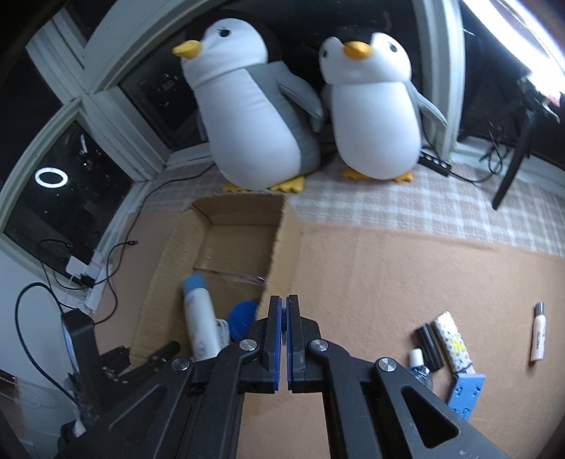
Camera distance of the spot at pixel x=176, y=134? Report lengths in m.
0.495
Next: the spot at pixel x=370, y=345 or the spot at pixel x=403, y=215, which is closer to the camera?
spot at pixel x=370, y=345
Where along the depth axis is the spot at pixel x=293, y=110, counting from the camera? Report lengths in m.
0.254
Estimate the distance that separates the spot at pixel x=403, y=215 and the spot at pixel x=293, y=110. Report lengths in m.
0.202
